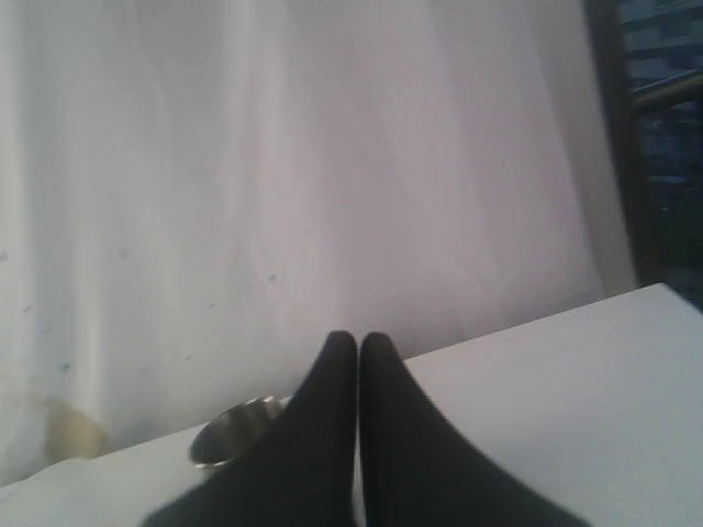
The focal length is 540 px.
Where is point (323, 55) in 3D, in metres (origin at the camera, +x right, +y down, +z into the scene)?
(-0.036, -0.249, 0.722)

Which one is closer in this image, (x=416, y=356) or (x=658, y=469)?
(x=658, y=469)

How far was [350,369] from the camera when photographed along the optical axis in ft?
0.318

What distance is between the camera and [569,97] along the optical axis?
2.365 feet

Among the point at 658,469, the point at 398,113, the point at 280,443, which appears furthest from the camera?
the point at 398,113

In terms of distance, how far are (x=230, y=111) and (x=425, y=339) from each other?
16.90 inches

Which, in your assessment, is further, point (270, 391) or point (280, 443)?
point (270, 391)

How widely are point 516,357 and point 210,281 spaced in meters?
0.435

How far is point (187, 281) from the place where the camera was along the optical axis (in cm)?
79.3

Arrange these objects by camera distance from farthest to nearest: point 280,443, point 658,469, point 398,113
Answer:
point 398,113 > point 658,469 > point 280,443

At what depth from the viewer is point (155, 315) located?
810mm

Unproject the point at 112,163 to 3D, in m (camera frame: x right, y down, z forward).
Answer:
(-0.336, -0.113, 0.770)

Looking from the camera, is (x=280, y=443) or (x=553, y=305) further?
(x=553, y=305)

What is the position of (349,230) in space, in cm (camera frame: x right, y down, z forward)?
(-0.1, -1.8, 76.6)

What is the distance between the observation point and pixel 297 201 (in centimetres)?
76.0

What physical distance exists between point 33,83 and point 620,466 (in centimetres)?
83.6

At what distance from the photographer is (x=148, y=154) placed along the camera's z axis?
0.764m

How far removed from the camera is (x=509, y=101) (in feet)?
2.376

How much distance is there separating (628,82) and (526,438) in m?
0.481

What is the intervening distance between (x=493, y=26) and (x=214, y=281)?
0.516m

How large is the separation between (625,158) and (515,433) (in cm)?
41.6

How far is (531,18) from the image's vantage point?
70.0cm

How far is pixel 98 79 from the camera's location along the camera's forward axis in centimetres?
75.1
